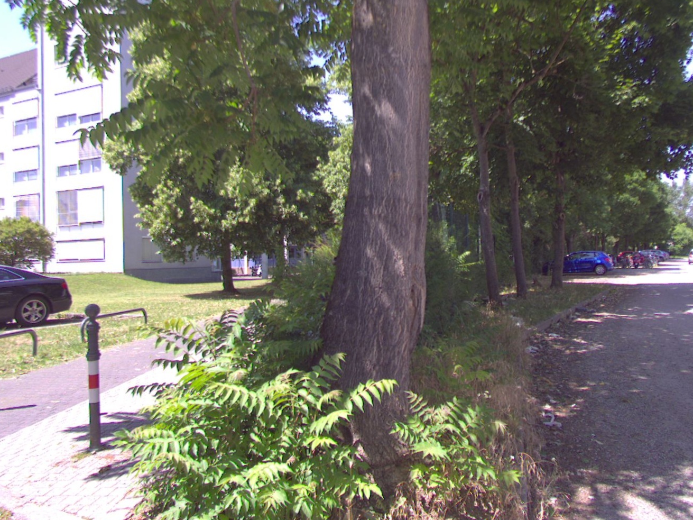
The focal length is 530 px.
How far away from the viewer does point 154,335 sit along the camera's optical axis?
9881 mm

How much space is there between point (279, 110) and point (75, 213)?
3413 cm

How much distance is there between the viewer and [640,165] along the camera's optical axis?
17550 mm

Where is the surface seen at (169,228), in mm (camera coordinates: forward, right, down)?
(17885, -5875, -1038)

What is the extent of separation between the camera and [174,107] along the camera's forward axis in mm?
3511

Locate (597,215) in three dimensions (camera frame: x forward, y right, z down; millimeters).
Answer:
(32398, 15809, -2734)

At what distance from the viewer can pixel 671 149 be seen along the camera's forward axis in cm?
1550

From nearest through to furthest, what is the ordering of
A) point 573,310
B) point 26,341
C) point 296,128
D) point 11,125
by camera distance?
point 296,128 < point 26,341 < point 573,310 < point 11,125

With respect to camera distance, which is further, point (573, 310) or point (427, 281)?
point (573, 310)

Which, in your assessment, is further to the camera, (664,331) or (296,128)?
(664,331)

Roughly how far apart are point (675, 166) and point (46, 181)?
1389 inches

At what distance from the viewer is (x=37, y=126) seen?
3531 centimetres

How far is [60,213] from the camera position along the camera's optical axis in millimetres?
34725

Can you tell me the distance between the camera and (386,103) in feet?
9.39

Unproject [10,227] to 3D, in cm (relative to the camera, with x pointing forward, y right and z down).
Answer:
(2938, -1802, -170)

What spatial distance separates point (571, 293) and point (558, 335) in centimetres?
655

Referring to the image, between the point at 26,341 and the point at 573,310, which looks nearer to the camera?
the point at 26,341

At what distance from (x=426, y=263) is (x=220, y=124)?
176 centimetres

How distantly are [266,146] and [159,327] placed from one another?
24.4ft

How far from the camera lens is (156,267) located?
1336 inches

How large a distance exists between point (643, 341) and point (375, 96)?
6.74 metres

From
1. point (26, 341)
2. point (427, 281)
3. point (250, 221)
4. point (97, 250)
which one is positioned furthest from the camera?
point (97, 250)

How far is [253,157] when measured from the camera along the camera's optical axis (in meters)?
4.26
